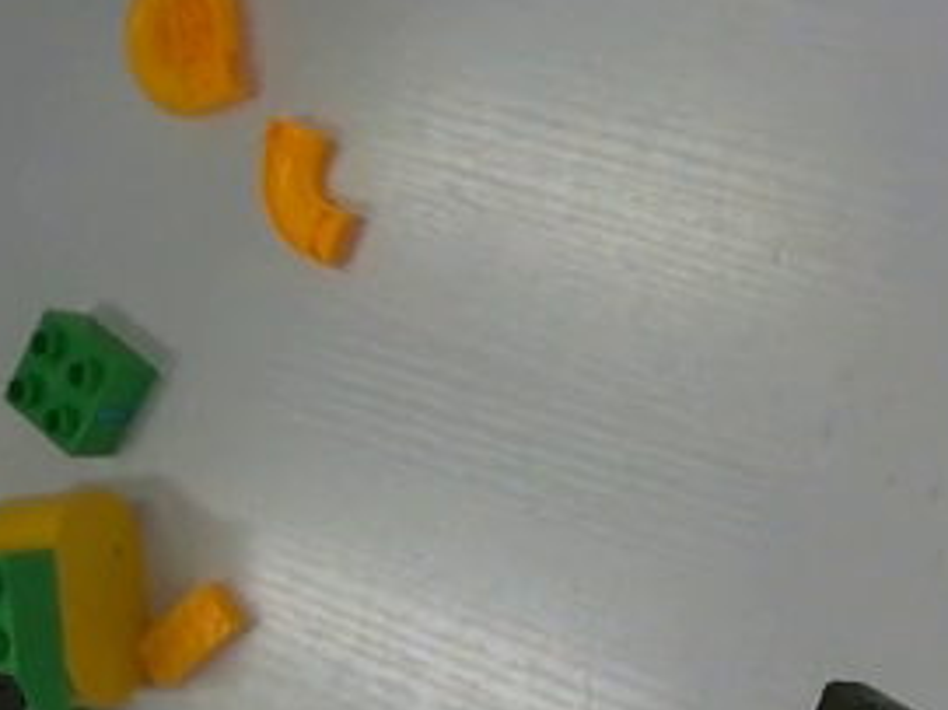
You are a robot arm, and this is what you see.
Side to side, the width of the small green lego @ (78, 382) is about 3.6 centimetres.
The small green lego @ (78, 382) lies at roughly 39.5 centimetres from the camera.
